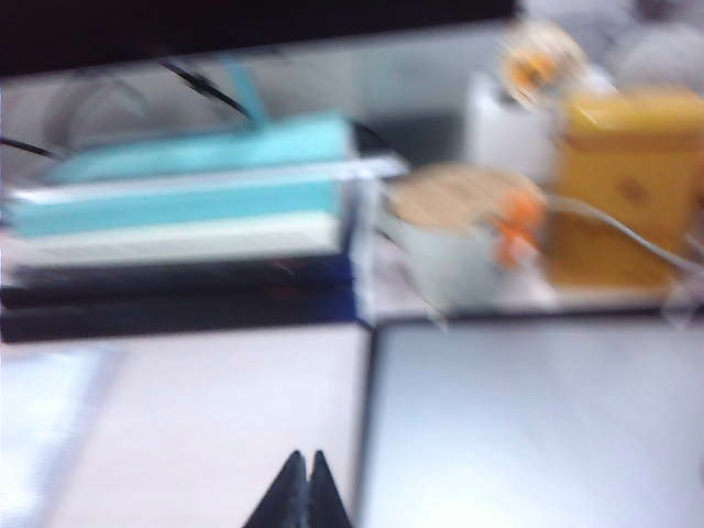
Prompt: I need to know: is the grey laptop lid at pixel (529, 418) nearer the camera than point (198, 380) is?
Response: Yes

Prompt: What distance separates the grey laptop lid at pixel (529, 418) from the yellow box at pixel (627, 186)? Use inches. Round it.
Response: 7 inches

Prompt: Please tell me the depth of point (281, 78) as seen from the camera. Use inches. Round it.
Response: 22 inches

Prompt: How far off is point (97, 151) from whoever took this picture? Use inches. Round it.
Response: 19 inches

